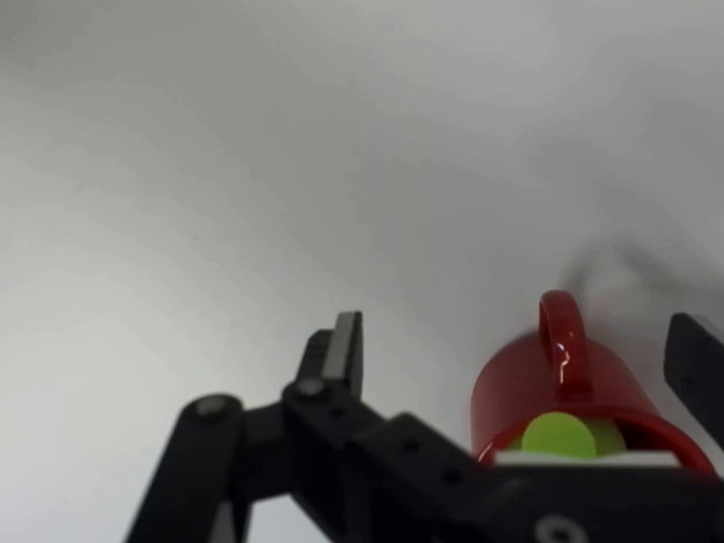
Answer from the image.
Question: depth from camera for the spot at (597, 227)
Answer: 25.5 centimeters

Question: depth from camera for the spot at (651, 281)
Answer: 25.8 centimeters

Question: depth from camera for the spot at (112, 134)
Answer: 28.1 centimeters

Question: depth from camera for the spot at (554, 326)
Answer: 22.4 centimeters

